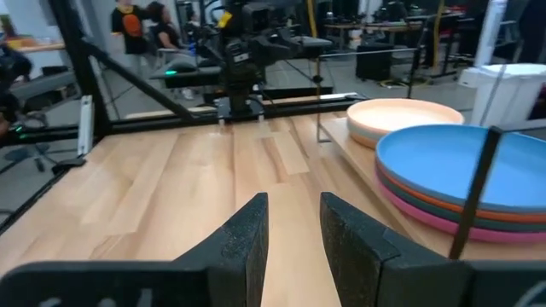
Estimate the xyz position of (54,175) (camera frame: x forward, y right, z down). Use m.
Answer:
(0.549, -0.436, 0.040)

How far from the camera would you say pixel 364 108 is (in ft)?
1.849

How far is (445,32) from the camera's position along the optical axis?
352.0cm

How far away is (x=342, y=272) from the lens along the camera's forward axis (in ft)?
0.274

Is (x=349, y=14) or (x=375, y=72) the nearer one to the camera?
(x=375, y=72)

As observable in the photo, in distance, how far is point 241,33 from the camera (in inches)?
23.16

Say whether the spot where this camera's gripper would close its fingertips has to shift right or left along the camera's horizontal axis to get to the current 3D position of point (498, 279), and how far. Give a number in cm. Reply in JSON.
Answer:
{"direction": "right", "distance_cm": 1.9}

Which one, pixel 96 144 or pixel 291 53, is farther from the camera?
pixel 96 144

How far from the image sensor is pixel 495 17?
3216 mm

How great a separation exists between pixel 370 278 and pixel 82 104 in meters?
0.787

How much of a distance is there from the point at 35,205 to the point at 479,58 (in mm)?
4438

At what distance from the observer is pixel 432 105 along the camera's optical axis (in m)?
0.520

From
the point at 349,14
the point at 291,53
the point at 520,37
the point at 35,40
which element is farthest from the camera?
the point at 349,14

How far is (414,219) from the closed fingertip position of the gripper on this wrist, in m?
0.243

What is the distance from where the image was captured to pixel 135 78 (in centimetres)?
70.0

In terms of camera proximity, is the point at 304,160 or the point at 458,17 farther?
the point at 458,17

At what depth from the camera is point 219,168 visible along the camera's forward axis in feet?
1.732

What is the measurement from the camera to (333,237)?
9.0 centimetres

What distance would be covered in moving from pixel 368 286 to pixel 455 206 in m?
0.232

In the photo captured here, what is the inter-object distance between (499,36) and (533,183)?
4.408 m

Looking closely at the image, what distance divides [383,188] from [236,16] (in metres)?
0.460

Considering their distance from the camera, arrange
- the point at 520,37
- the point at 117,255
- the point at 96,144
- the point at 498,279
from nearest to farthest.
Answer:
the point at 498,279
the point at 117,255
the point at 96,144
the point at 520,37

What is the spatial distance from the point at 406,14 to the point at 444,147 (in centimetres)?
399.5

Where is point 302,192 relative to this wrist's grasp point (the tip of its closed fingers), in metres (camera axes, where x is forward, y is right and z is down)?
(0.333, 0.038, 0.040)

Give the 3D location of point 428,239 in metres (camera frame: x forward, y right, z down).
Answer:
(0.274, 0.157, 0.084)

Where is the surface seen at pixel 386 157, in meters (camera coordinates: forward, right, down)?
(0.362, 0.150, 0.003)

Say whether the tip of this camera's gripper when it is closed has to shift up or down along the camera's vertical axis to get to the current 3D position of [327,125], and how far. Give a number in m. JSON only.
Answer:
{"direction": "up", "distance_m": 0.079}
